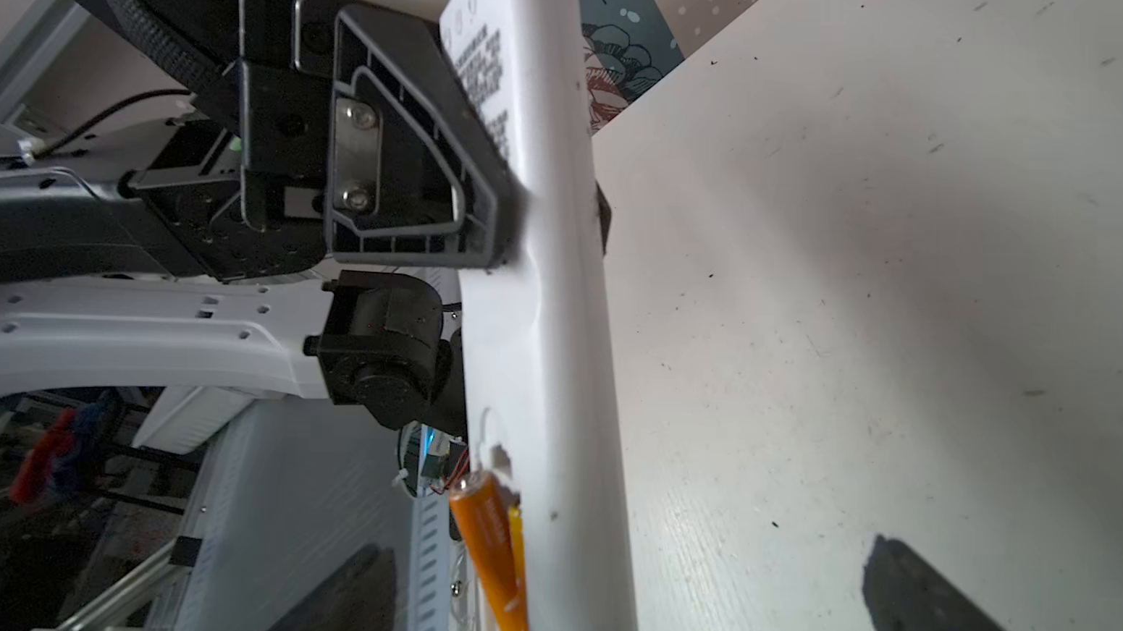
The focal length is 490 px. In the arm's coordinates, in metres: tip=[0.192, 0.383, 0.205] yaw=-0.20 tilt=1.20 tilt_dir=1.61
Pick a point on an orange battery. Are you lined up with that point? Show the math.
Orange battery: pixel (478, 506)
Spot straight below the gripper: (629, 565)
Offset right in the image: about -0.030 m
Offset up in the image: about 0.011 m
Image right, in the arm's axes = (cos(yaw), sin(yaw)) = (cos(-0.20), sin(-0.20)) = (0.980, -0.199)
Image up, in the arm's axes = (-sin(yaw), cos(yaw)) = (0.199, 0.980)
Move = offset right * image right + offset up * image up = -0.030 * (0.980, -0.199) + 0.011 * (0.199, 0.980) = (-0.027, 0.017) m
New position = tip + move = (0.192, 0.383) + (-0.027, 0.017) = (0.165, 0.400) m
Length of the move = sqrt((-0.027)^2 + 0.017^2) = 0.032 m
Lined up (within 0.02 m)? 0.032 >= 0.02, so no
